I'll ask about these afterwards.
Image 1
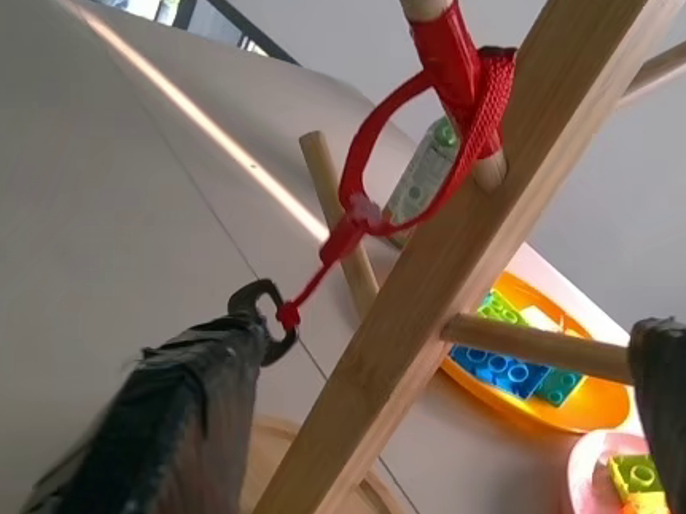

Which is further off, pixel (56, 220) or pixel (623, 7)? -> pixel (56, 220)
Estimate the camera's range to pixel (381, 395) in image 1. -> 0.177 metres.
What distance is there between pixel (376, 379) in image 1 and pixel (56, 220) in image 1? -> Looks like 0.231 metres.
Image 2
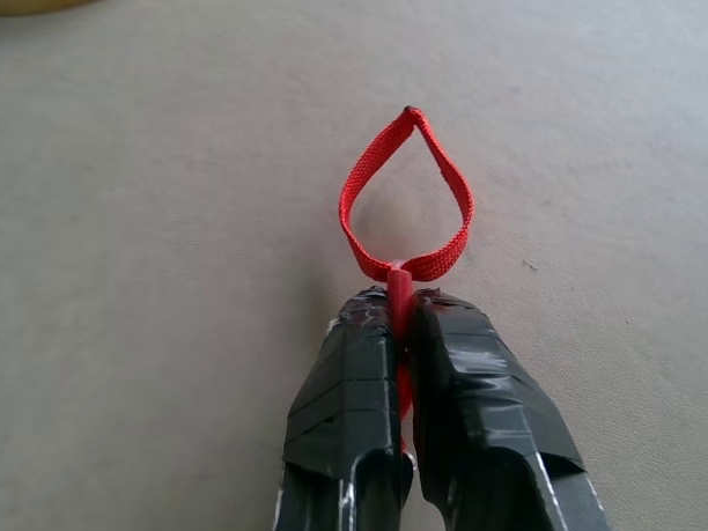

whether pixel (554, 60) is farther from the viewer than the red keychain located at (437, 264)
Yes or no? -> Yes.
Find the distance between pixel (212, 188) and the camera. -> Estimated at 0.130 metres.
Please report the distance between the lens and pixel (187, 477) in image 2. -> 0.092 metres from the camera.
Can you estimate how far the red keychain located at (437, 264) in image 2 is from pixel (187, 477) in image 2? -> 0.070 metres
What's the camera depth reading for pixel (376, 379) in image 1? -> Roughly 0.177 metres from the viewpoint.
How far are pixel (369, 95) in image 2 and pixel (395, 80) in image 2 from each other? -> Somewhere around 0.011 metres.
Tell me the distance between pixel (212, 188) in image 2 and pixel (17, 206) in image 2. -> They're about 0.055 metres apart.
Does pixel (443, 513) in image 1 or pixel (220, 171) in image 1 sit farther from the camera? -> Pixel (220, 171) in image 1 sits farther back.
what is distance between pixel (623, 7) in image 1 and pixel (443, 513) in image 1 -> It comes to 0.237 metres.
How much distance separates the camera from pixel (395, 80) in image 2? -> The depth is 0.152 metres.
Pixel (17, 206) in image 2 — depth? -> Looks like 0.127 metres.
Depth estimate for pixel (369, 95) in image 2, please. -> 0.149 metres from the camera.
